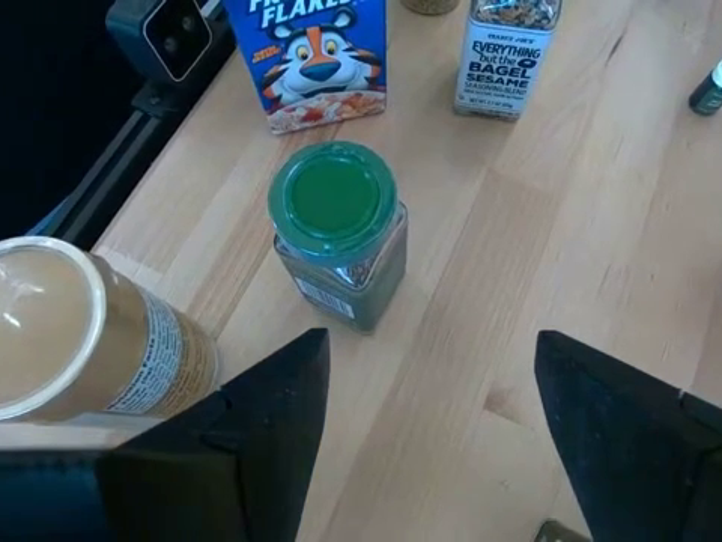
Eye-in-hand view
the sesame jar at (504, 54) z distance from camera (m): 0.246
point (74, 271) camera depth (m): 0.160
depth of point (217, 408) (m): 0.070
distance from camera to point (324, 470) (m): 0.238
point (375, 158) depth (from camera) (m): 0.171
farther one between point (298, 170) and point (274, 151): point (274, 151)
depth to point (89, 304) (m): 0.155
